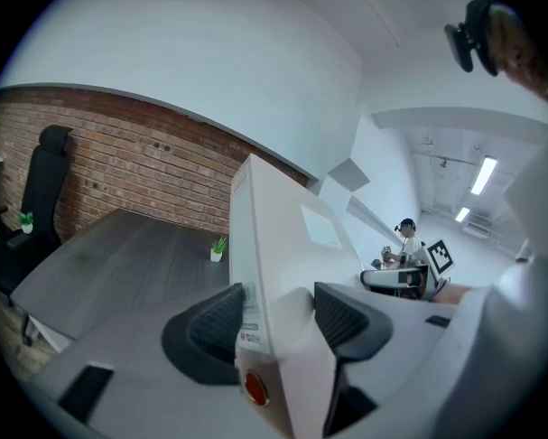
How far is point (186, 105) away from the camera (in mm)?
512

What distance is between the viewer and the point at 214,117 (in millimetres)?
600

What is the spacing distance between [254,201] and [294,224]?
4.2 cm

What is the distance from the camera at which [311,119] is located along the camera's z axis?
0.832m

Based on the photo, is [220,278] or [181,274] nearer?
[181,274]

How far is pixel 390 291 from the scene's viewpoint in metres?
0.159

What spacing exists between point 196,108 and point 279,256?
2.823ft

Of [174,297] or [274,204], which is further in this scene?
[174,297]

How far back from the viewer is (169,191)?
0.727 metres

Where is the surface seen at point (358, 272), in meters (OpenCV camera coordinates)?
(0.112, 0.071, 0.157)

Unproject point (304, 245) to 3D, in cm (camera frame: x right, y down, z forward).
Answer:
(2.7, 2.3, 11.8)

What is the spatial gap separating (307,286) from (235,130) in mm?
832

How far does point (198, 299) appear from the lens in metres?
0.062

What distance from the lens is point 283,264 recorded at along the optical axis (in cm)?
9.8

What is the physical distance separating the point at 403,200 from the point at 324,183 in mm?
2419

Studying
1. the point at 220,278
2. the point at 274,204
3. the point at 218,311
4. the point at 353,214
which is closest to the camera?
the point at 218,311

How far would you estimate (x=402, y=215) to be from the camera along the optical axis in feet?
7.391

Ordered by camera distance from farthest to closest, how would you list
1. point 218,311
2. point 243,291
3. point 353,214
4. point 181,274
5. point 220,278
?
1. point 353,214
2. point 220,278
3. point 181,274
4. point 243,291
5. point 218,311

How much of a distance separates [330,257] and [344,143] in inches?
41.90

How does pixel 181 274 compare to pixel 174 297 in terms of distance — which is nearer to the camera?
pixel 174 297

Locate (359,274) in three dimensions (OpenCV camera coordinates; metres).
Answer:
(0.113, 0.073, 0.156)

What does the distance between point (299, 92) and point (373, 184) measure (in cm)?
127.1

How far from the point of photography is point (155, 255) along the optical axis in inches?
18.12
